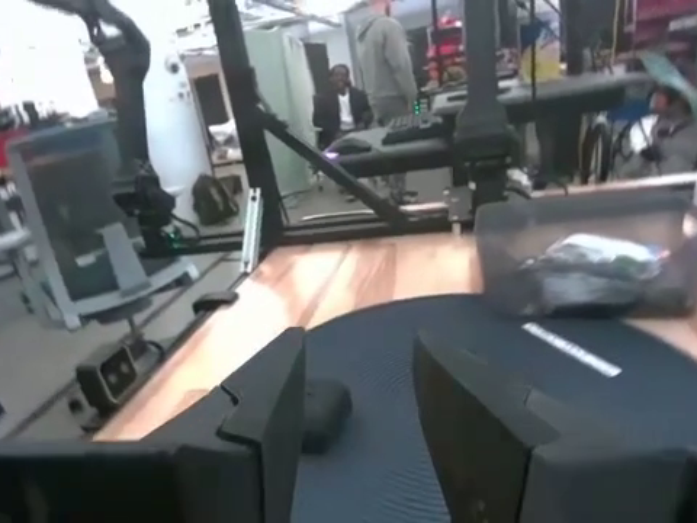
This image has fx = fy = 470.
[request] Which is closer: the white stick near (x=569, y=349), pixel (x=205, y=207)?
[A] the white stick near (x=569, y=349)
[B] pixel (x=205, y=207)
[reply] A
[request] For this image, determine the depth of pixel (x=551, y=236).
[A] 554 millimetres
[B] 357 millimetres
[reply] A
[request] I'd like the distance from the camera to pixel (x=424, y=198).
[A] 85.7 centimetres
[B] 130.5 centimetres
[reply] A
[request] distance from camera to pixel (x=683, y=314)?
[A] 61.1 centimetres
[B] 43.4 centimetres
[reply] B
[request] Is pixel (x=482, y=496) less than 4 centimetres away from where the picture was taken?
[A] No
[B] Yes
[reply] A
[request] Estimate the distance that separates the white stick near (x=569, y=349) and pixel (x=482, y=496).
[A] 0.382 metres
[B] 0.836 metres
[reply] A
